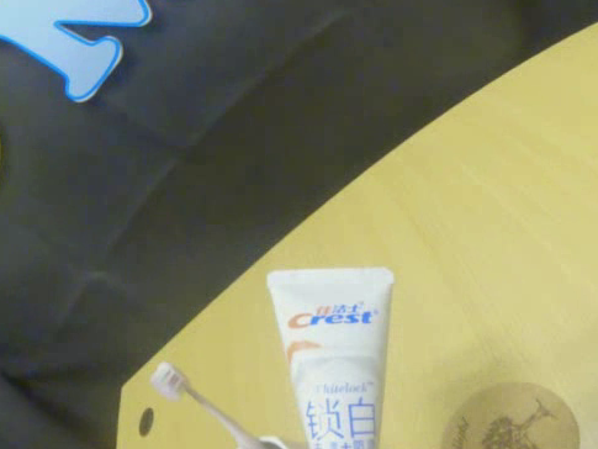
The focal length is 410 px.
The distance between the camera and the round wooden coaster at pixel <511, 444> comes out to 8 inches.
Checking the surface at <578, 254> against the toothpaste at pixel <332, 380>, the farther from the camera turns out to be the surface at <578, 254>.
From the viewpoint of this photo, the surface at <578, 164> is 12 inches away.
